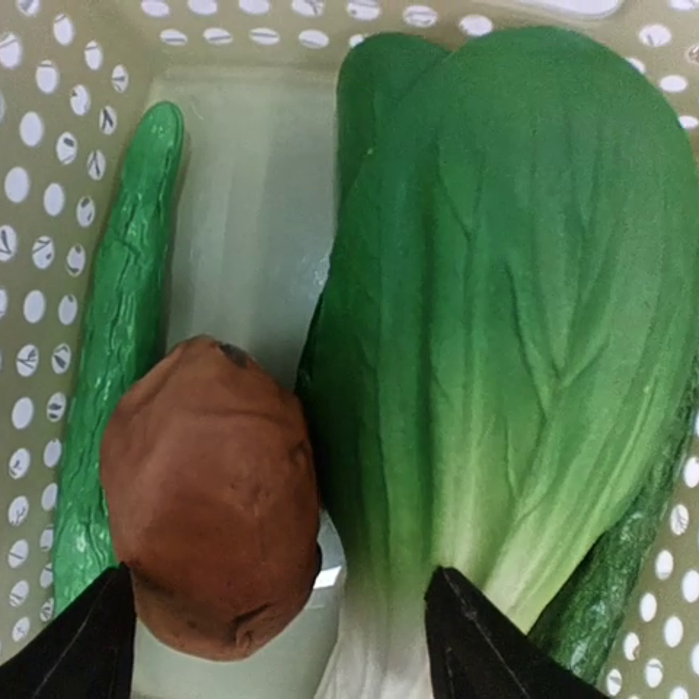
If an object at the centre and the long green cucumber seen at [117, 335] were listed from left to right, would the long green cucumber seen at [117, 335] be listed after or before the centre object? Before.
At a constant speed, which of the long green cucumber seen at [117, 335] or the bok choy seen at [517, 335] would the camera reach later if heading straight for it? The long green cucumber.
To spot the long green cucumber seen at [117, 335] near the beginning of an edge-to-edge sweep of the photo, should the sweep begin at the left or right edge? Left.
If the camera's near clipping plane were pushed steadily outward, which of the long green cucumber seen at [117, 335] or the bok choy seen at [517, 335] would get clipped first? The bok choy.
